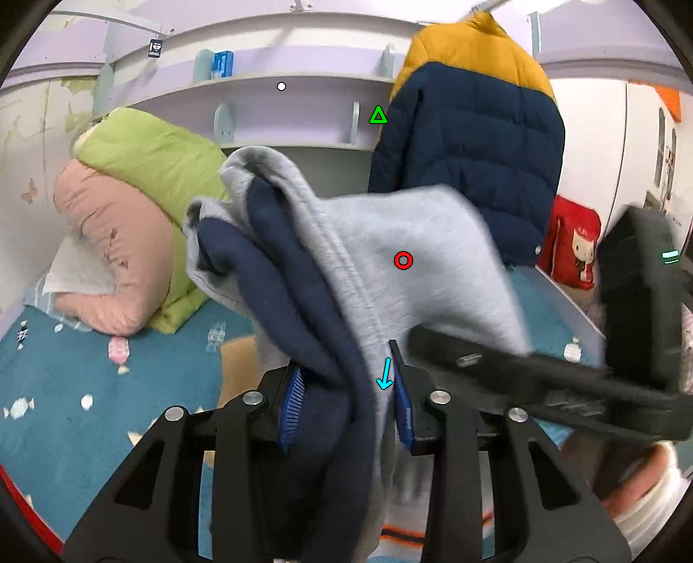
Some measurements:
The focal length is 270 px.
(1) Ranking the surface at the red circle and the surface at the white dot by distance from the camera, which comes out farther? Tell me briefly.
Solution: Looks like the surface at the white dot.
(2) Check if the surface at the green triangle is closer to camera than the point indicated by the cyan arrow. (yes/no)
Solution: No
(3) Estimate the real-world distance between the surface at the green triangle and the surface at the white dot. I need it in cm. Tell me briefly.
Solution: Just about 35.9 cm.
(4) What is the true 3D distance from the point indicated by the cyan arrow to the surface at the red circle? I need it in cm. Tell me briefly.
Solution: ~5.3 cm
